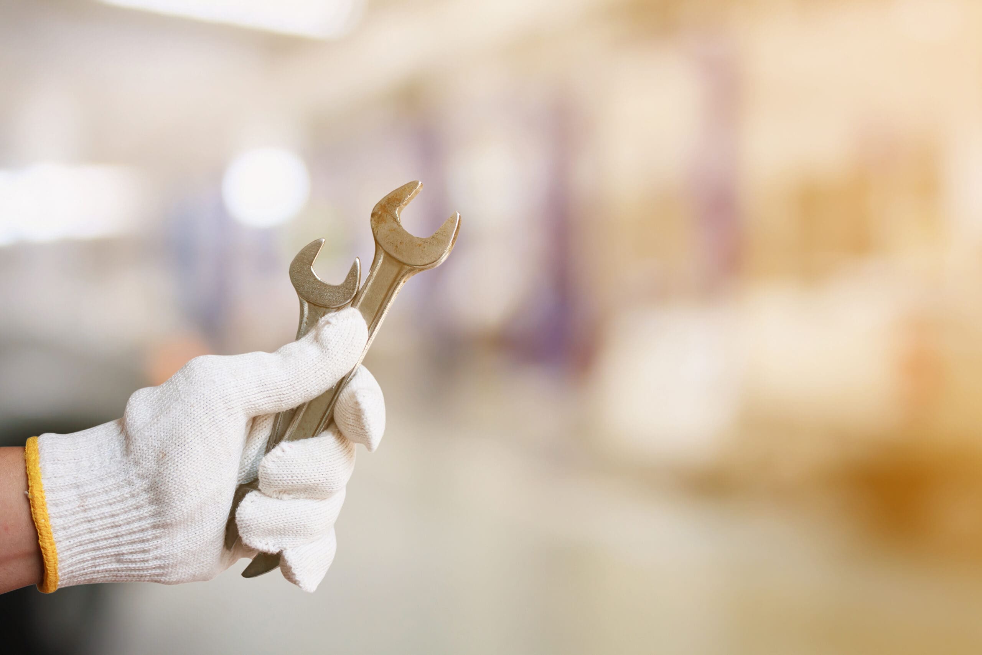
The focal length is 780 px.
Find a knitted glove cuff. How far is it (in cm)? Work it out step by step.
Position in the image: (96, 511)
Opposite edges: (73, 435), (116, 580)
Size in the image = √((116 - 73)² + (580 - 435)²) = 151 px
True size ≈ 6.9 cm
Distance from the camera = focal length × true size / size in the image = 780 × 6.9 / 151 = 35.6 cm
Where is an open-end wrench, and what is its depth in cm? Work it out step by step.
Position in the image: (372, 306)
Opposite edges: (243, 574), (419, 185)
Size in the image = √((419 - 243)² + (574 - 185)²) = 427 px
True size ≈ 20.2 cm
Distance from the camera = focal length × true size / size in the image = 780 × 20.2 / 427 = 36.9 cm
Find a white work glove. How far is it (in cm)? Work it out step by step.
Position in the image: (199, 468)
Opposite edges: (40, 542), (379, 391)
Size in the image = √((379 - 40)² + (542 - 391)²) = 371 px
True size ≈ 17.0 cm
Distance from the camera = focal length × true size / size in the image = 780 × 17.0 / 371 = 35.7 cm
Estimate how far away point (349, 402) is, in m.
0.36
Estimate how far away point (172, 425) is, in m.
0.35
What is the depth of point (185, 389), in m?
0.36
